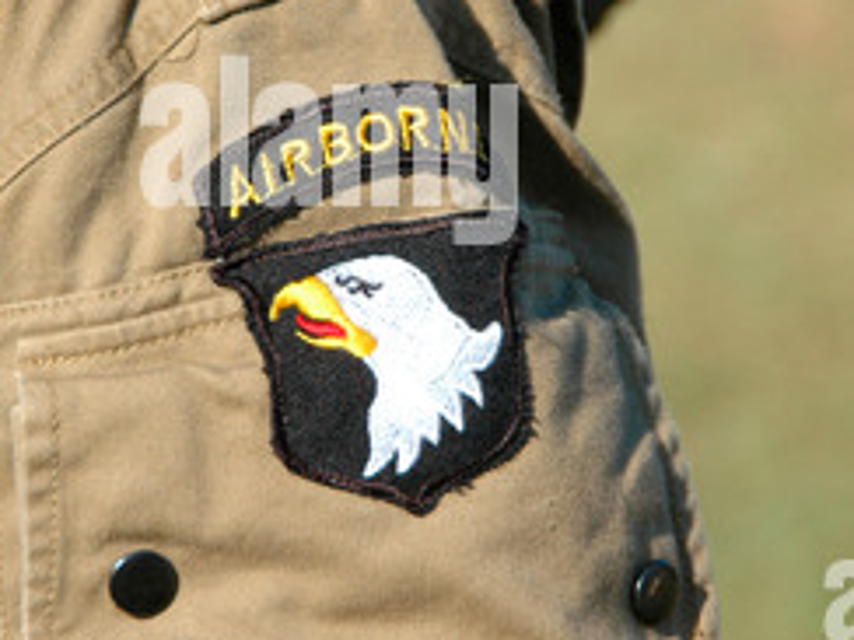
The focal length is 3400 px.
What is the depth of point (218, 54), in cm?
75.1
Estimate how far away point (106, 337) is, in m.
0.75
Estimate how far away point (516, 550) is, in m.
0.73
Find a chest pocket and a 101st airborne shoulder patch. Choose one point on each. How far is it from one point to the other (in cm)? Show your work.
Chest pocket: at (316, 543), depth ≈ 73.5 cm
101st airborne shoulder patch: at (372, 323), depth ≈ 74.0 cm
Gap across the image ≈ 4.9 cm
Depth gap = 74.0 - 73.5 = 0.5 cm
Straight-line distance = √(gap across the image² + depth gap²) = √(4.9² + 0.5²) = 4.9 cm
